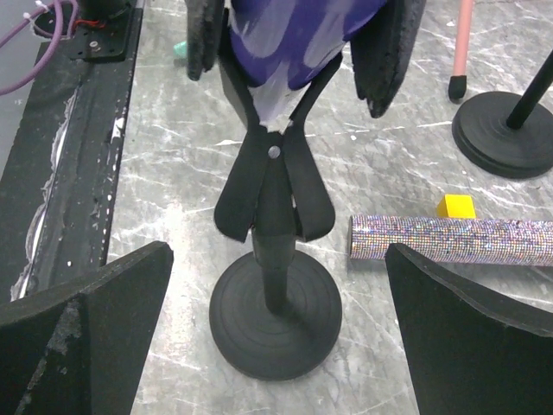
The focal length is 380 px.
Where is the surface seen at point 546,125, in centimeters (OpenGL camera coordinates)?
(29.2, 8.8, -39.1)

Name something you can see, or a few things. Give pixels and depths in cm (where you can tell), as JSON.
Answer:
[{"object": "purple microphone", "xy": [288, 35]}, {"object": "glittery copper microphone", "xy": [470, 240], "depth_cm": 30.5}, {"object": "black stand", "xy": [271, 195], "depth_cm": 15.7}, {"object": "black rail", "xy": [80, 172], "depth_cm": 40.1}]

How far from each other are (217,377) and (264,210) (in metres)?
0.193

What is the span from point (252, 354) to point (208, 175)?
0.608 feet

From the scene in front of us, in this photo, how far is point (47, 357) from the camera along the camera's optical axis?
0.079 meters

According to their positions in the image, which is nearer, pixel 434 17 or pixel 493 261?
pixel 493 261

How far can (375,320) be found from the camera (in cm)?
31.2

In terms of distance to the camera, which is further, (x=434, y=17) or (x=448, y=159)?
(x=434, y=17)

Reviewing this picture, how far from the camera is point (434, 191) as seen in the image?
375 mm

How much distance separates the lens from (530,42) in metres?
0.488

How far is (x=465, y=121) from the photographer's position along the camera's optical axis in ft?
1.313

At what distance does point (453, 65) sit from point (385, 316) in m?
0.343

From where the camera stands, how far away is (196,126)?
0.431 meters

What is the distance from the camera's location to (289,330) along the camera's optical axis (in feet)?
1.000

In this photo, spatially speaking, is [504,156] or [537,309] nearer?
[537,309]

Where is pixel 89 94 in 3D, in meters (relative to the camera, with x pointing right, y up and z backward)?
(-0.227, 0.137, -0.461)

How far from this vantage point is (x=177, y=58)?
0.494m

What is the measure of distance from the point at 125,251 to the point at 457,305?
0.326 metres
